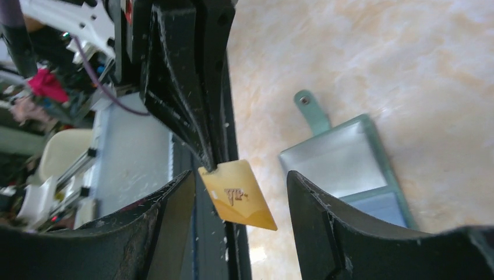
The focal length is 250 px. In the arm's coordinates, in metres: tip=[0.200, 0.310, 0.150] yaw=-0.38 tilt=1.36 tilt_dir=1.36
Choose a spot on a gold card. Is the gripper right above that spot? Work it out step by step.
Gold card: pixel (232, 186)
Going straight down, the gripper lands at: (330, 208)
Gap right in the picture ~ -0.034 m
Gap up in the picture ~ 0.006 m
Picture right, in the arm's axes = (cos(yaw), sin(yaw)) = (cos(-0.38), sin(-0.38)) = (0.929, -0.371)
Picture up, in the arm's axes = (-sin(yaw), cos(yaw)) = (0.371, 0.929)
Move = gap right * picture right + gap up * picture up = -0.034 * (0.929, -0.371) + 0.006 * (0.371, 0.929) = (-0.029, 0.018) m
New position = tip + move = (0.200, 0.310) + (-0.029, 0.018) = (0.171, 0.328) m
Distance to move = sqrt((-0.029)**2 + 0.018**2) = 0.034 m
Lined up (within 0.02 m)? 0.034 >= 0.02, so no
